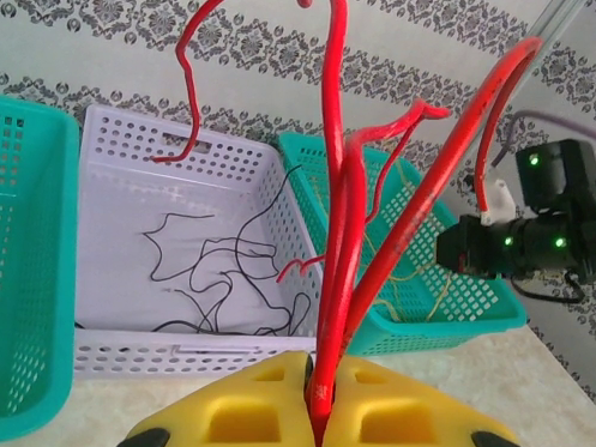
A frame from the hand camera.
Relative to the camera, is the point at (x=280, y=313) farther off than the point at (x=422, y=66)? No.
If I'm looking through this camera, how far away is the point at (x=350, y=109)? 772 millimetres.
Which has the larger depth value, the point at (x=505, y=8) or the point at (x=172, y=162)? The point at (x=505, y=8).
